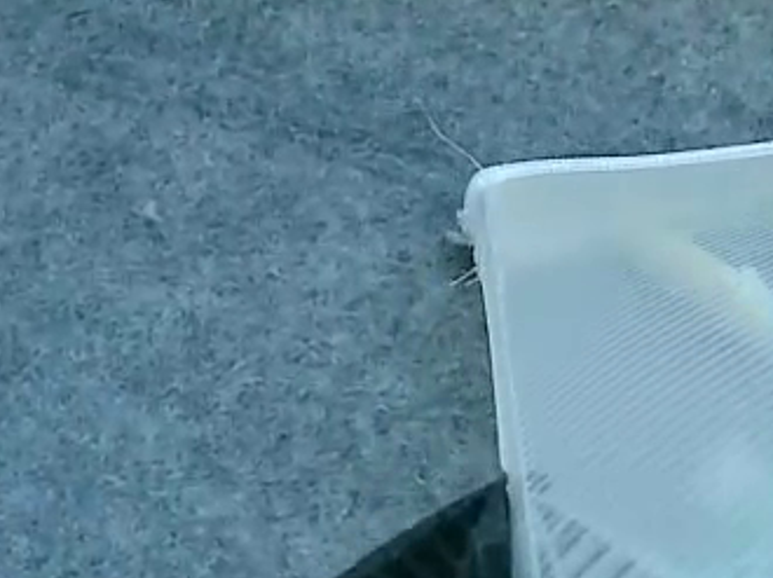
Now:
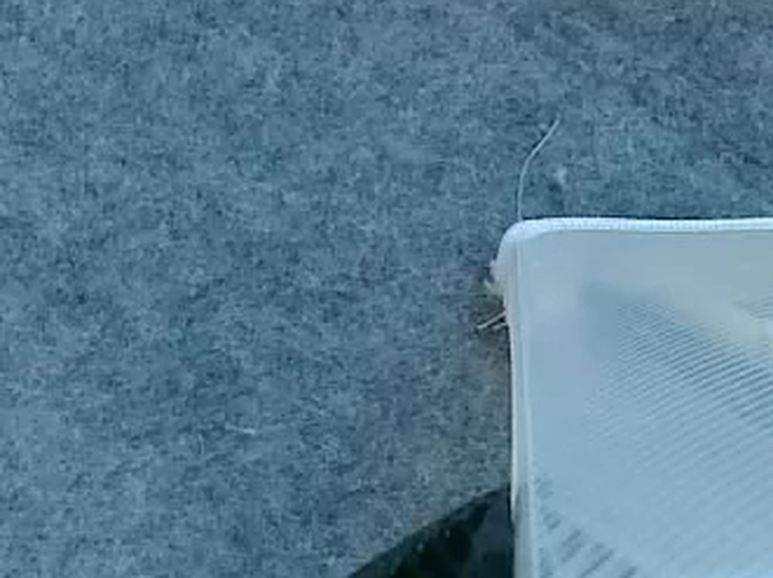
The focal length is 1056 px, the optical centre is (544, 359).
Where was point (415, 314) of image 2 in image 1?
[58, 391]
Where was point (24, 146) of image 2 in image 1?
out of view
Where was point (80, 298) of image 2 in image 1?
out of view
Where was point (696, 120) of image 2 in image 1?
[262, 112]
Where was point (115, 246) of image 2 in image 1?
out of view
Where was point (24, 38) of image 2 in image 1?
out of view
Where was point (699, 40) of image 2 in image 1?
[239, 35]
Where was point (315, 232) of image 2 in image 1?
out of view
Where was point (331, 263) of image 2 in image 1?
out of view
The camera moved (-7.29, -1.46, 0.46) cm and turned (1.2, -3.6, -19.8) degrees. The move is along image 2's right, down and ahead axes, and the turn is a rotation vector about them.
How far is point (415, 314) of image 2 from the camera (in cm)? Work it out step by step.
Same point in image 1: (58, 391)
Lens distortion: small
Without the rotation = (58, 391) rotated by (-1.2, 3.6, 19.8) degrees = (149, 261)
Disparity in x = 149 − 415 = -266 px
Pixels from centre = 149 − 544 = -395 px
Depth = (focal length × move right − pixels from centre × move ahead) / disparity = (1056 × (-7.29) − (-395) × 0.46) / (-266) = (-7698.24 − (-181.7)) / (-266) = -7516.54 / (-266) = 28.3 cm
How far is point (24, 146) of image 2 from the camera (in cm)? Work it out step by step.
Same point in image 1: out of view, so can't triangulate
Depth by eye ≈ 30.2 cm
